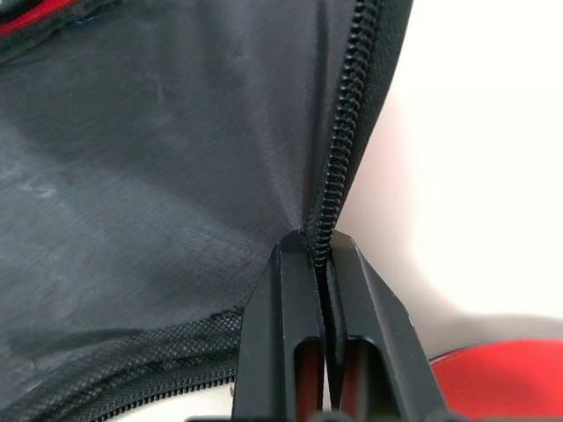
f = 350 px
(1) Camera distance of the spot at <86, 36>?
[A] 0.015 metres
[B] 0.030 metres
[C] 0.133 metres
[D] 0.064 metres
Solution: C
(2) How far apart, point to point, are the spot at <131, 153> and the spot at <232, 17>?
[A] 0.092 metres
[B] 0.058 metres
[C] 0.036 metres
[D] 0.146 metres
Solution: B
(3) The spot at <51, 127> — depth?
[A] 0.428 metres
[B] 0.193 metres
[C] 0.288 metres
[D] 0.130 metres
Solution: D
